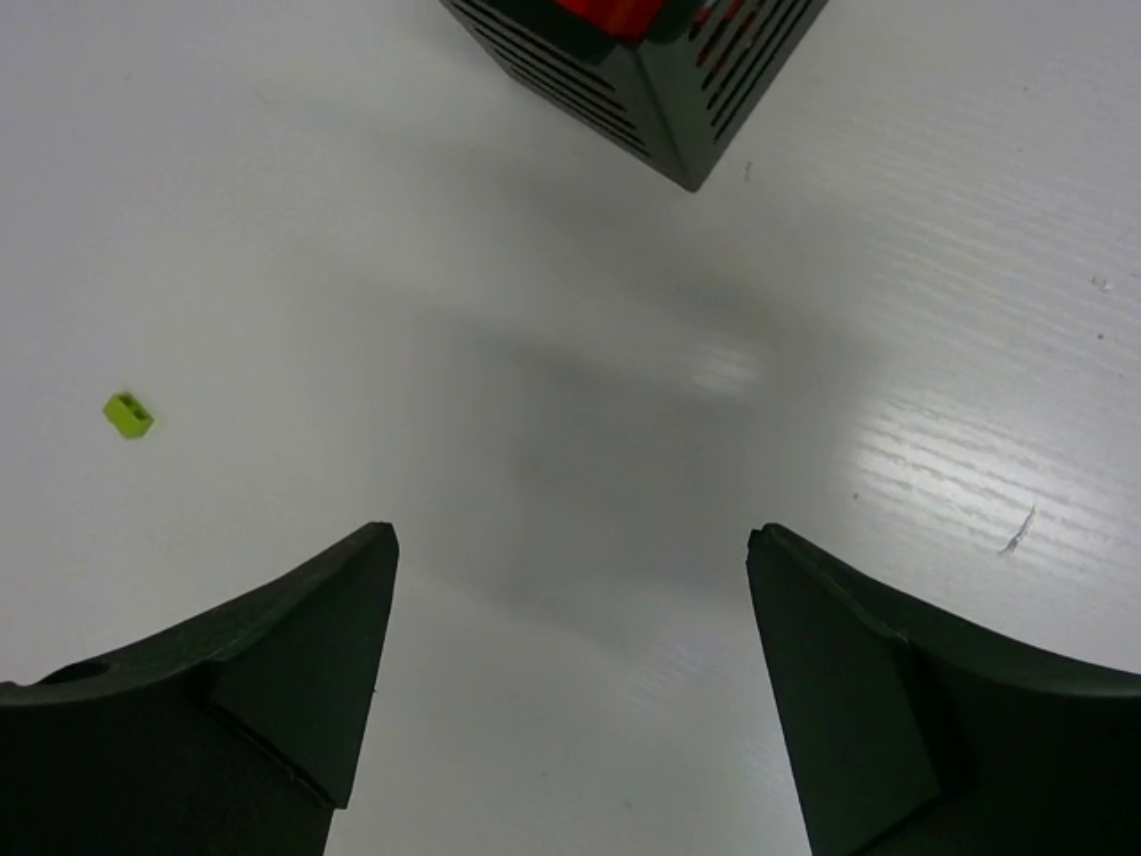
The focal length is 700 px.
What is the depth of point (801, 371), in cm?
21.3
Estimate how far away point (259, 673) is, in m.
0.085
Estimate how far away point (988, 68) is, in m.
0.192
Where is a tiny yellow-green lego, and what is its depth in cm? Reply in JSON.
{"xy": [125, 411], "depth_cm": 27.2}
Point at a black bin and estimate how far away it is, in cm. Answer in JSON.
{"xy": [671, 93], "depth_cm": 14.0}
